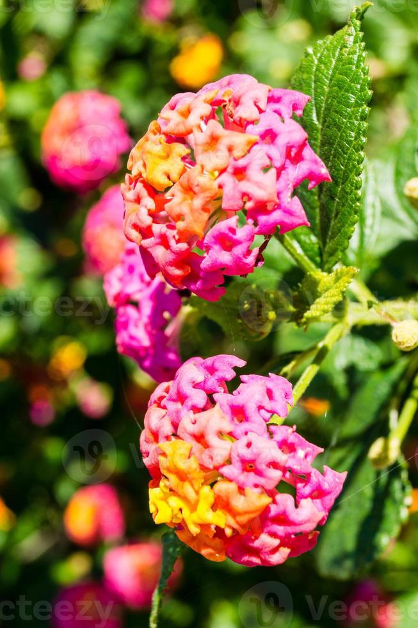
Determine the physical width of the blurred pink flower at <83, 140>. A rough figure will do. Tell me briefly. Answer: Looks like 0.03 m.
Determine the physical width of the lower flower head at <233, 465>. A rough figure will do. Tell me briefly. Answer: Looks like 0.03 m.
Determine the physical width of the lantana flower cluster at <217, 182>. A rough figure will do. Tell me briefly. Answer: Looks like 0.03 m.
depth check: the blurred pink flower at <83, 140> vs the orange floret at <192, 202>, which is farther
Tell me briefly. Answer: The blurred pink flower is farther.
What's the camera depth reading for the lower flower head at <233, 465>? A rough figure will do. Tell me briefly. Answer: Looks like 0.14 m.
